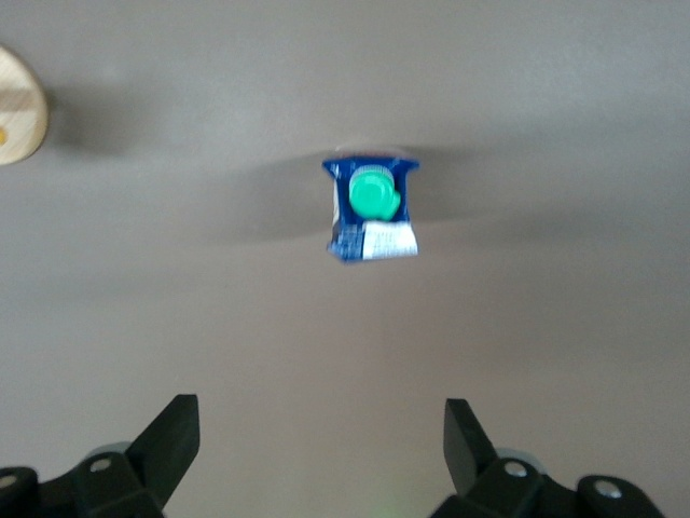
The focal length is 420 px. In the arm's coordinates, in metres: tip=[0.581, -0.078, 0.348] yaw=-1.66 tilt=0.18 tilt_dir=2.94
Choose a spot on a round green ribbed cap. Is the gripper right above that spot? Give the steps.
Round green ribbed cap: pixel (374, 199)
Spot straight below the gripper: (345, 237)
Error right in the image ≈ 0.027 m
Error up in the image ≈ 0.070 m
Image right, in the arm's axes = (cos(yaw), sin(yaw)) = (cos(-1.66), sin(-1.66)) = (-0.089, -0.996)
Image up, in the arm's axes = (-sin(yaw), cos(yaw)) = (0.996, -0.089)
Move = error right × image right + error up × image up = 0.027 × (-0.089, -0.996) + 0.070 × (0.996, -0.089) = (0.067, -0.033) m
Target = tip + move = (0.581, -0.078) + (0.067, -0.033) = (0.648, -0.111) m
Length of the move = √(0.067² + (-0.033)²) = 0.075 m
Lined up (within 0.02 m)? 0.075 ≥ 0.02, so no
